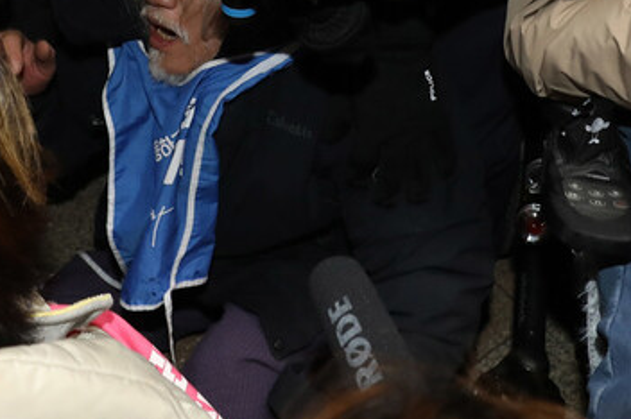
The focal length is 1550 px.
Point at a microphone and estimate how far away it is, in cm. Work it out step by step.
Location: (355, 321)
Opposite edges: (325, 258), (382, 380)
Size in the image = √((382 - 325)² + (380 - 258)²) = 135 px
Real size ≈ 10.7 cm
Depth = focal length · real size / size in the image = 1550 · 10.7 / 135 = 122.9 cm
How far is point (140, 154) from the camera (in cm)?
155.7
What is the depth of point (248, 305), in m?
1.53
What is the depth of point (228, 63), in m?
1.48
